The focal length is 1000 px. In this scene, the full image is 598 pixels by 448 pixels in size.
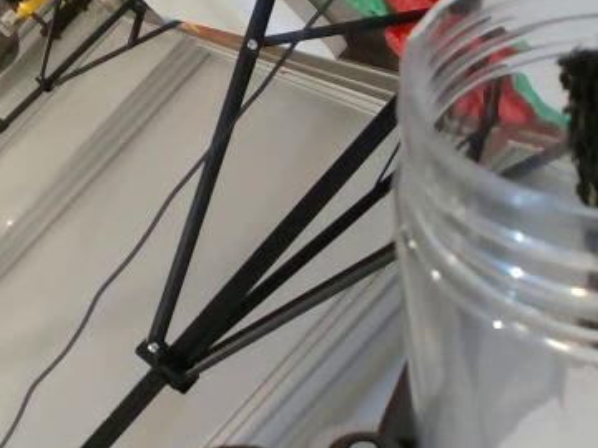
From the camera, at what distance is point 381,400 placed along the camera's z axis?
1.12m

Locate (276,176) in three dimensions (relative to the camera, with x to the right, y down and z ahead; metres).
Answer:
(-0.043, -0.091, 1.926)

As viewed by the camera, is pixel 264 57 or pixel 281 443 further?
pixel 264 57

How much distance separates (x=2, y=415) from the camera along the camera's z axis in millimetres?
2190

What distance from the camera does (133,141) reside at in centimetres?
281.6

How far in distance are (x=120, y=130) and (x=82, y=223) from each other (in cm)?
37.1

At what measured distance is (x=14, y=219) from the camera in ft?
9.61

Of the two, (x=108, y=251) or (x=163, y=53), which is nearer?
(x=108, y=251)

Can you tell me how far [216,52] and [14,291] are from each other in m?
0.83

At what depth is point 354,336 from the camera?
45.14 inches

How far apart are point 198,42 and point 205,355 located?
6.856 feet

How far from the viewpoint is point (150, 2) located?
2515mm

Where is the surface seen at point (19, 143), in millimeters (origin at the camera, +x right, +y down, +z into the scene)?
(-945, -274, 3530)

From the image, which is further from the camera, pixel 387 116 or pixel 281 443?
pixel 281 443

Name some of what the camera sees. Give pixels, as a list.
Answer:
- jar (519, 374)

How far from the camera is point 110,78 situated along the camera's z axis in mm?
3225

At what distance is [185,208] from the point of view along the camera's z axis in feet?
7.28

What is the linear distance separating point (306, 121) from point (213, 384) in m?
0.72
